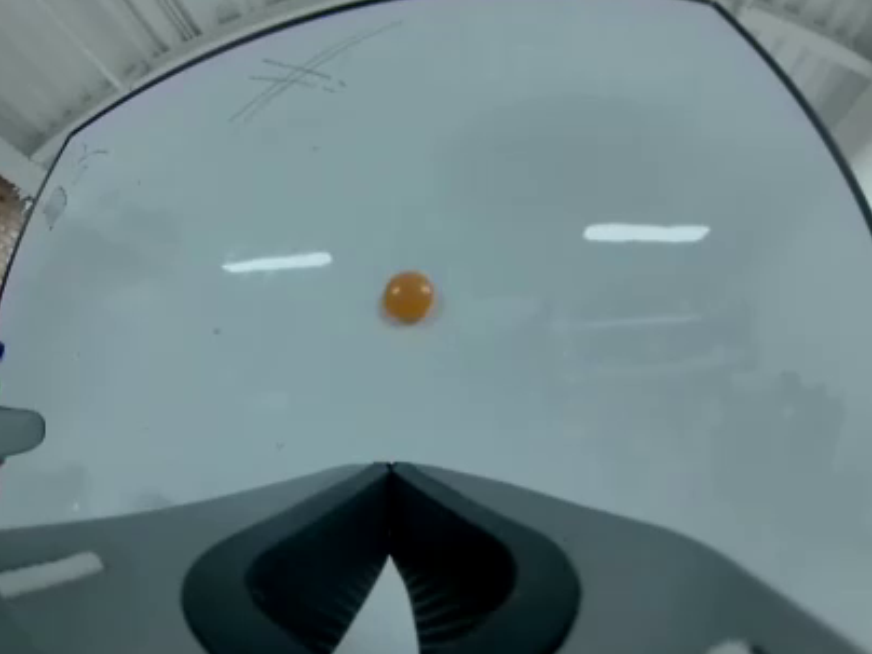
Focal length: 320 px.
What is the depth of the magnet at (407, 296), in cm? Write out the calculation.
Actual span ≈ 3.5 cm
Edge pixels: (407, 270), (407, 324)
Span in the image = 324 - 270 = 54 px
Distance = focal length × actual span / span in the image = 320 × 3.5 / 54 = 20.7 cm
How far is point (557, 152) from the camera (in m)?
0.23
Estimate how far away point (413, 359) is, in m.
0.19
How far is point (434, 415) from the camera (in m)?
0.18
